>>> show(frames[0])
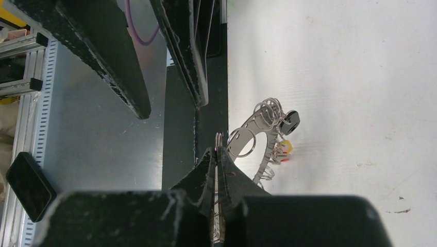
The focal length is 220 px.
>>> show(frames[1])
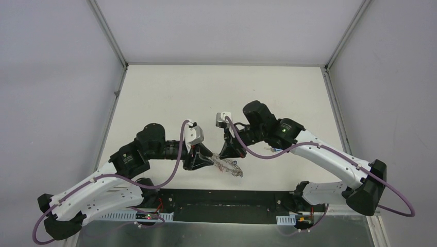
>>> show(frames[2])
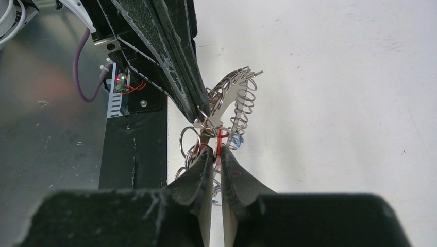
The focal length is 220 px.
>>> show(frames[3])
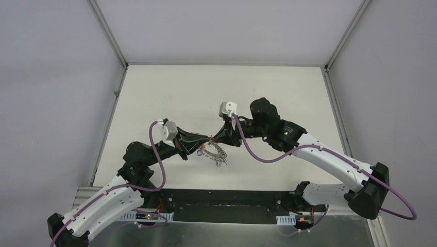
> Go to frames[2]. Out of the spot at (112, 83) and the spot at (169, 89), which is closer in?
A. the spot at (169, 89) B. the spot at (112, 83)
A. the spot at (169, 89)
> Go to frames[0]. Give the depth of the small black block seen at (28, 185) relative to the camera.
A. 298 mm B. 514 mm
B. 514 mm
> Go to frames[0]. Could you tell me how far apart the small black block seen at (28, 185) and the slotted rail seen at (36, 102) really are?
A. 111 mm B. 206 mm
B. 206 mm
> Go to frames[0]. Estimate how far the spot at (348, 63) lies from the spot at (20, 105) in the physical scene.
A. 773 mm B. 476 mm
A. 773 mm
